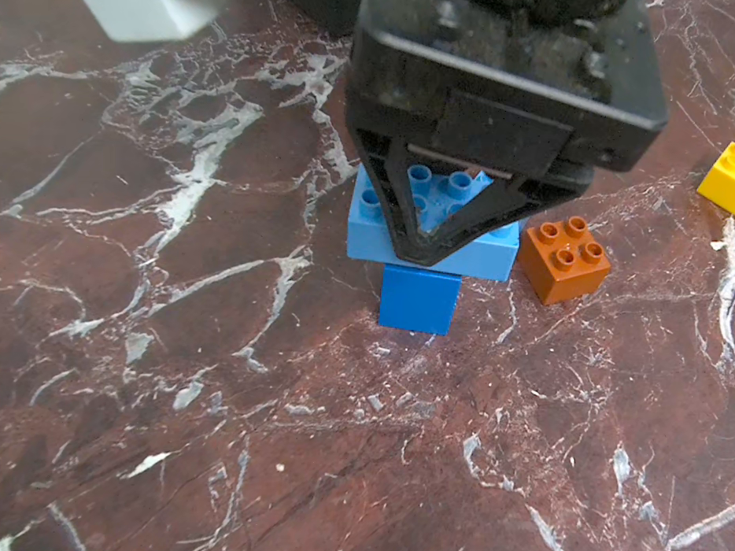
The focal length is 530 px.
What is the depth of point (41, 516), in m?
0.18
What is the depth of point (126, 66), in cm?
31.5
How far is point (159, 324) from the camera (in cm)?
22.6
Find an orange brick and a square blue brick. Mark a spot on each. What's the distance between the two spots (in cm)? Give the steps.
Orange brick: pixel (564, 263), depth ~ 24.7 cm
Square blue brick: pixel (417, 305), depth ~ 22.8 cm
Offset in the image plane ~ 7.1 cm
Depth offset = 24.7 - 22.8 = 1.9 cm
Total distance = sqrt(offset in the image plane**2 + depth offset**2) = sqrt(7.1**2 + 1.9**2) = 7.3 cm
